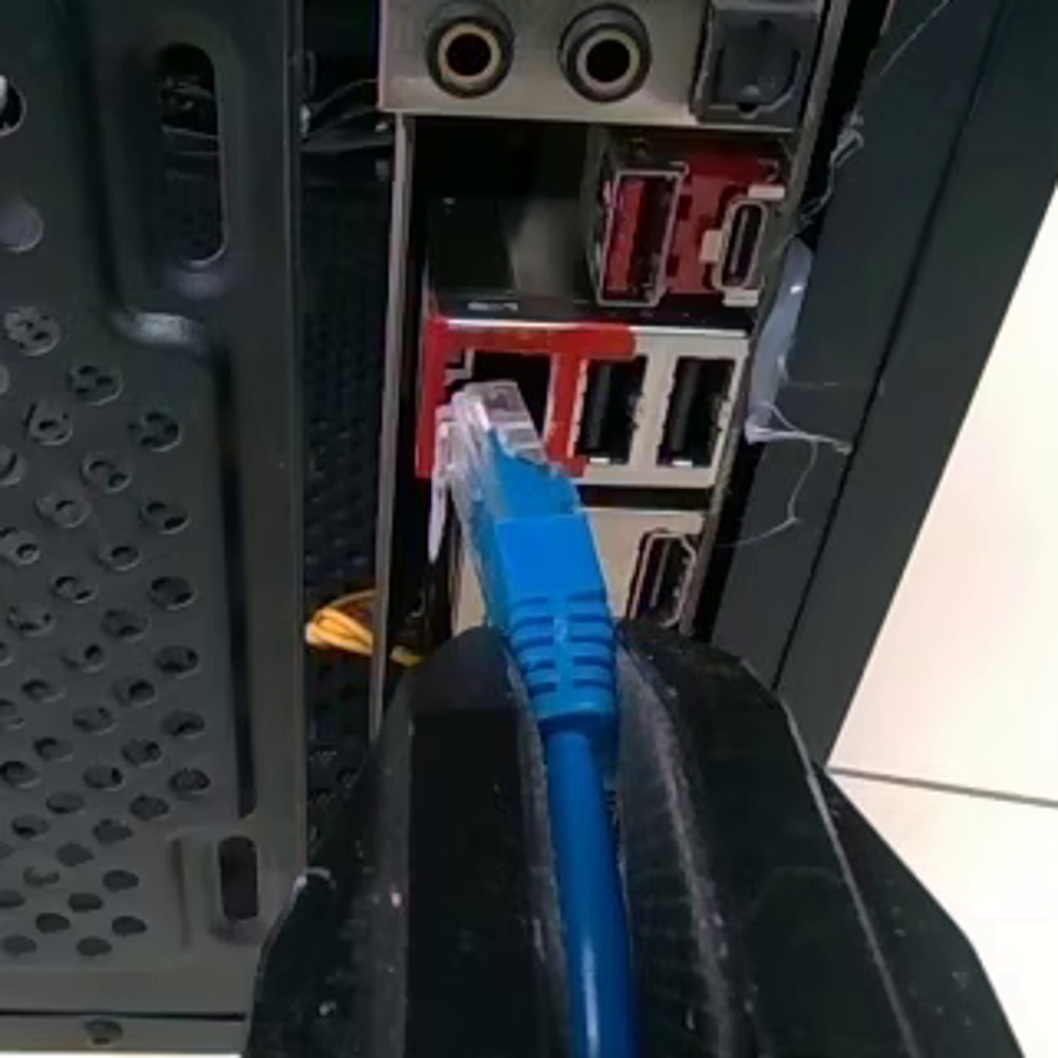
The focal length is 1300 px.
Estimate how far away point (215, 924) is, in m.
0.188
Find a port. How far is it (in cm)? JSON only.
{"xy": [700, 383], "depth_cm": 13.1}
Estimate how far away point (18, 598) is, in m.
0.145
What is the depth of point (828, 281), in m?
0.124
